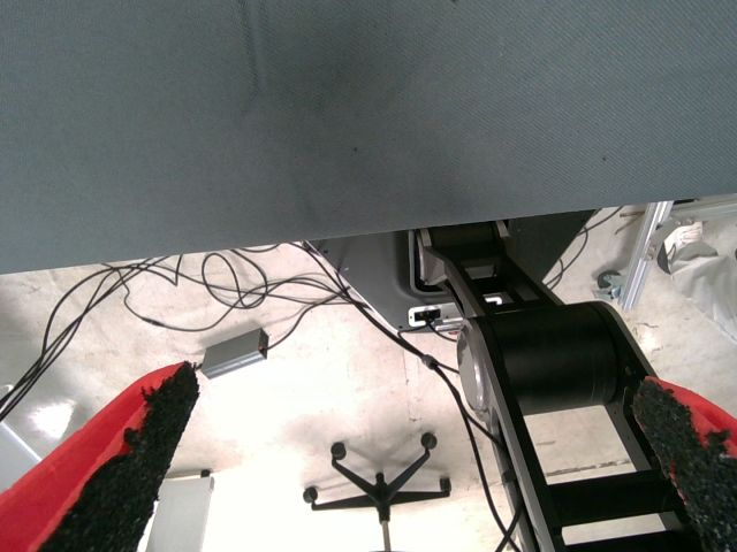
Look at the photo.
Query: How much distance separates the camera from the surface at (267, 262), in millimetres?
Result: Maybe 1241 millimetres.
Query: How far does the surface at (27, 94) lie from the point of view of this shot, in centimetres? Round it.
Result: About 15 centimetres.
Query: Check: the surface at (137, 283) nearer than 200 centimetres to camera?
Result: yes
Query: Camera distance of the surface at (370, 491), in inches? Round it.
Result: Close to 72 inches.
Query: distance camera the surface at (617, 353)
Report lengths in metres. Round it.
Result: Somewhere near 0.47 metres.
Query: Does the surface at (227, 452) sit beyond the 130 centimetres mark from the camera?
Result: yes
